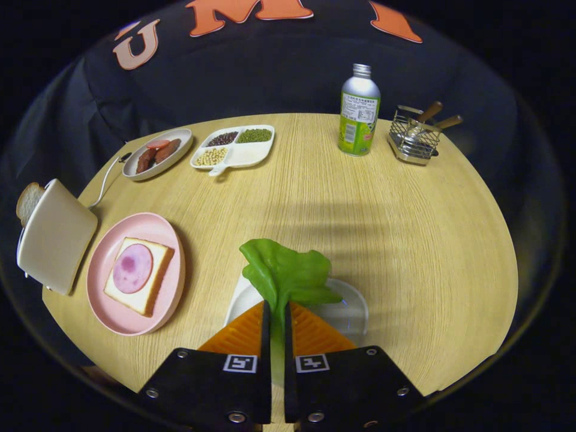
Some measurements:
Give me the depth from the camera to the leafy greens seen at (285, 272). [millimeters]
158 millimeters.
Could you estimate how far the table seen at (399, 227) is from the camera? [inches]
8.9 inches.
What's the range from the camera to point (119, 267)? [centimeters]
18.4 centimeters.
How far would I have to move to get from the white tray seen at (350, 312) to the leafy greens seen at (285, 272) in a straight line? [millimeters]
83 millimeters.
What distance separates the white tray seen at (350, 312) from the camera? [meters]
0.165 meters.
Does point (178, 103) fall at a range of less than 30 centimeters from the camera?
Nope.
